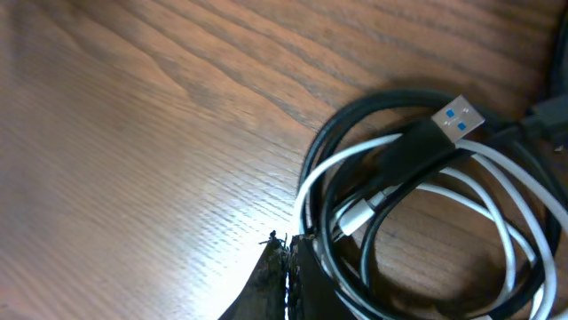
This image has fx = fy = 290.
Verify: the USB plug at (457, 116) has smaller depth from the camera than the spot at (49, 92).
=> Yes.
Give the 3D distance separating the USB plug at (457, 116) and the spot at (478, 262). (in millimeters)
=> Approximately 66 mm.
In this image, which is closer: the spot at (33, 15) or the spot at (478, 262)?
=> The spot at (478, 262).
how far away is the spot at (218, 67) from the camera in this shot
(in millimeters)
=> Approximately 154 mm.
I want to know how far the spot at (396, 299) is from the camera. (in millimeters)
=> Approximately 133 mm.
